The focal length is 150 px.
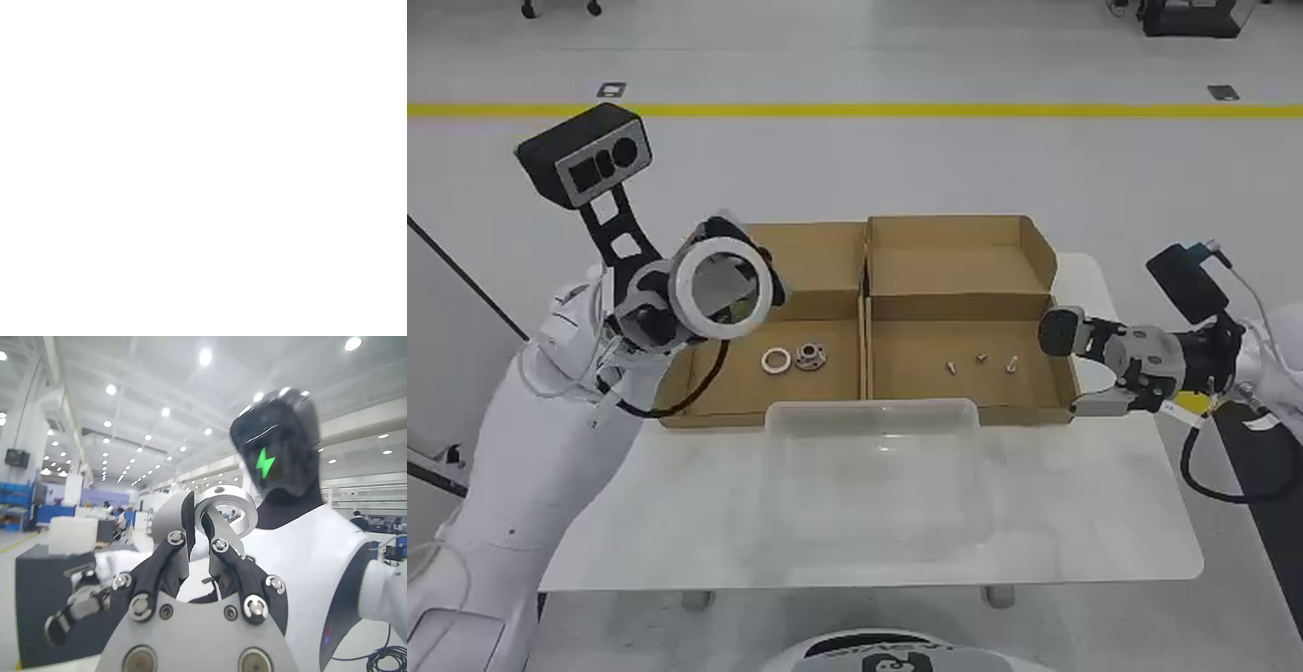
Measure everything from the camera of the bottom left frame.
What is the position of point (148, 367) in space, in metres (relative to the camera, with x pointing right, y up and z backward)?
(-1.292, 3.569, -3.697)

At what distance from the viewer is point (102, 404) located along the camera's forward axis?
493.2 centimetres

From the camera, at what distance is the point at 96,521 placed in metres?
1.18

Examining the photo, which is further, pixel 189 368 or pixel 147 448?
pixel 147 448

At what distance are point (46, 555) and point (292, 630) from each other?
1331 millimetres

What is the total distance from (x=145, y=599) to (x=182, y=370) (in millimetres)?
5085

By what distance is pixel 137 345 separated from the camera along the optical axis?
3.19 metres

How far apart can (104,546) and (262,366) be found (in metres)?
4.82

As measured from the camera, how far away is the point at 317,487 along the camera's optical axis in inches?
12.45

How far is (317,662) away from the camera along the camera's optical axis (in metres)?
0.21

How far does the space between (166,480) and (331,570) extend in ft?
28.66

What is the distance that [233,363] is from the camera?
11.224 feet

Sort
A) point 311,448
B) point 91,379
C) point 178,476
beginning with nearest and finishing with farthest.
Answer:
point 311,448, point 91,379, point 178,476

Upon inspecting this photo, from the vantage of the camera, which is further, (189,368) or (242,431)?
(189,368)

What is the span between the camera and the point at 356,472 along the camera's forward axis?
5245 mm

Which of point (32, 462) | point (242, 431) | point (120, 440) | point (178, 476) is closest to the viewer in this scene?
point (242, 431)

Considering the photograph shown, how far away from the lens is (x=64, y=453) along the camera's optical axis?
21.732ft

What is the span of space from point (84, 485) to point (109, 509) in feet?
13.47

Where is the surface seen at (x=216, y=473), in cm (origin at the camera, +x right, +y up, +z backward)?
(94.0, 166.6, -788.3)

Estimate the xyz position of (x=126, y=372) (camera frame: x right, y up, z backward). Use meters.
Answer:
(-1.943, 3.601, -3.854)

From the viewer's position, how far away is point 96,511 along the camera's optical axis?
4397 millimetres

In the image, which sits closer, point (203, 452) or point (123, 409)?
point (123, 409)

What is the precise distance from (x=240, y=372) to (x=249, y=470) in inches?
183.88
